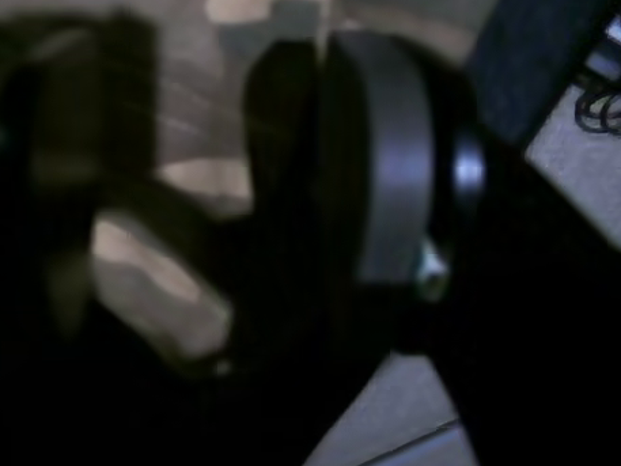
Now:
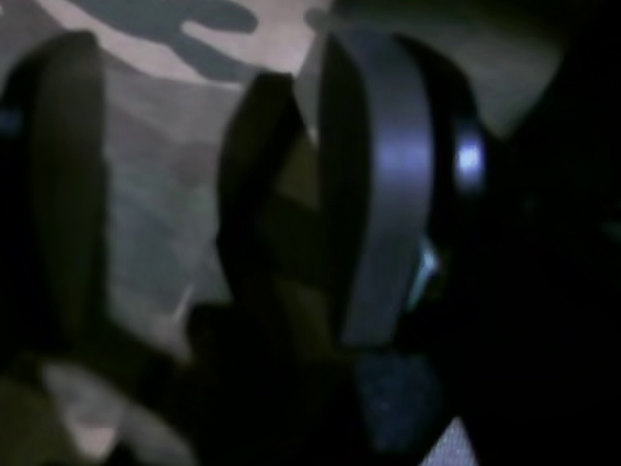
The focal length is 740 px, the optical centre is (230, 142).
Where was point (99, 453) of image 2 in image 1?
[315, 0]
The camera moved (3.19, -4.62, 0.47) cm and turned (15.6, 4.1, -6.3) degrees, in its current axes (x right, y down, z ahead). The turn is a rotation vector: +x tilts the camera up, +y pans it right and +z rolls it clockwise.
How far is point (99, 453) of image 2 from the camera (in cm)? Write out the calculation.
Same point in image 1: (315, 0)
Lens distortion: small
With the camera's turn undone = (315, 0) rotated by (-15.6, -4.1, 6.3) degrees = (264, 210)
Shift in y = 210 - 453 = -243 px
Pixels from centre = 210 - 142 = 68 px
Depth = (focal length * move down - pixels from centre * move ahead) / shift = (740 * (-4.62) - 68 * 0.47) / (-243) = (-3418.8 - 31.96) / (-243) = -3450.76 / (-243) = 14.2 cm
